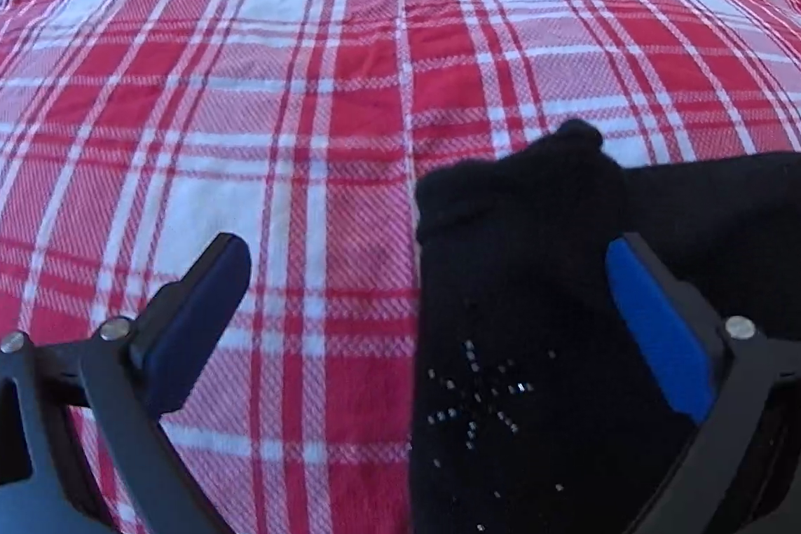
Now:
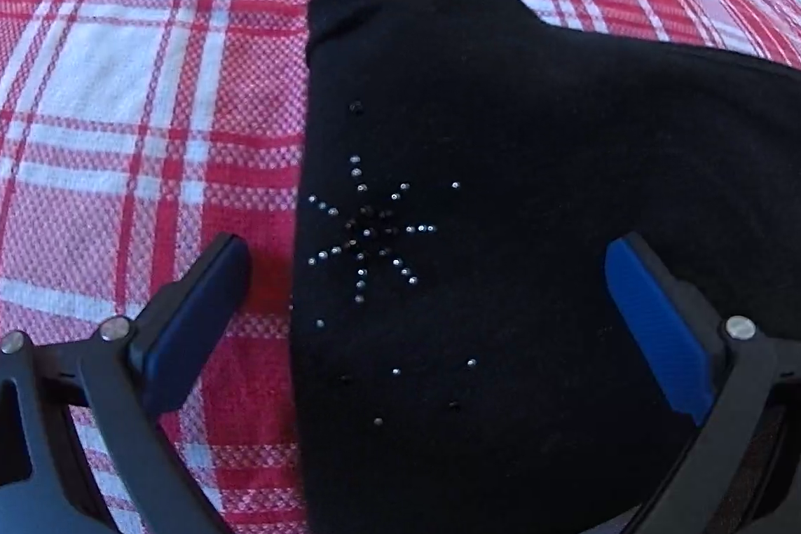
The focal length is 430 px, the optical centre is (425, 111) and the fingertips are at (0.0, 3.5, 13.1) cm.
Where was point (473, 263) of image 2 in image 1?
[567, 404]
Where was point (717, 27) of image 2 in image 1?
[793, 100]
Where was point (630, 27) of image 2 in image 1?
[710, 130]
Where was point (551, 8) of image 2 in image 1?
[634, 126]
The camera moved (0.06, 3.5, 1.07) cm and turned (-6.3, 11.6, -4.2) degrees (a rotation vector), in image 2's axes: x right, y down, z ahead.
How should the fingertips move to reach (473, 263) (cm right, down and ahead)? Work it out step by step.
In image 1: (567, 404)
Lens distortion: too large to triangulate
Depth ≈ 9.5 cm
Right of the camera = (x − centre x) × depth ÷ focal length = (473 − 425) × 9.5 ÷ 430 = 1.1 cm
Down from the camera = (y − centre y) × depth ÷ focal length = (263 − 111) × 9.5 ÷ 430 = 3.4 cm
From the fingertips = (right, down, depth) − fingertips = (1.1, 3.4, 9.5) − (0.0, 3.5, 13.1) = (1.1, -0.1, -3.6) cm
Would the fingertips close on that exact spot? maybe
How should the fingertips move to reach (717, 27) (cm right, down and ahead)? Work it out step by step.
In image 1: (793, 100)
Lens distortion: too large to triangulate
Depth ≈ 20.7 cm
Right of the camera ≈ 17.2 cm
Down from the camera ≈ -5.0 cm
From the fingertips = (right, down, depth) − fingertips = (17.2, -5.0, 20.7) − (0.0, 3.5, 13.1) = (17.2, -8.5, 7.6) cm
Would the fingertips close on that exact spot? no
